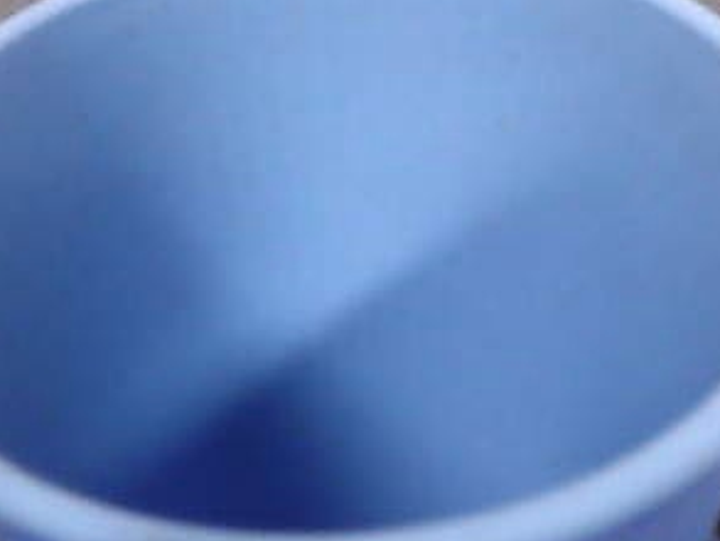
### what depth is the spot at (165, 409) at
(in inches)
5.1

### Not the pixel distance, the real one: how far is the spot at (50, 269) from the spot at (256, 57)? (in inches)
1.2

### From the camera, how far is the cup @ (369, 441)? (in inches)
5.8

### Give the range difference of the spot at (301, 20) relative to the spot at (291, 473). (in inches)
-1.3

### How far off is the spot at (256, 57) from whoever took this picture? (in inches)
4.5

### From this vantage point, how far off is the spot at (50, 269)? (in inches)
4.2

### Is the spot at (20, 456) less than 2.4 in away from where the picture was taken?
no

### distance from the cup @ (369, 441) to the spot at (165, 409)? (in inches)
1.2

